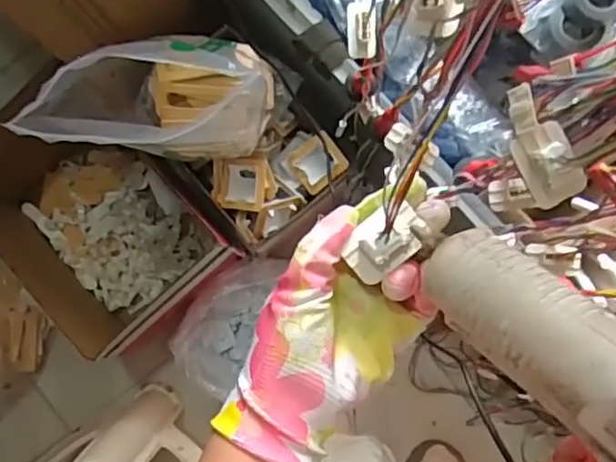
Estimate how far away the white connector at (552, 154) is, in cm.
33.4
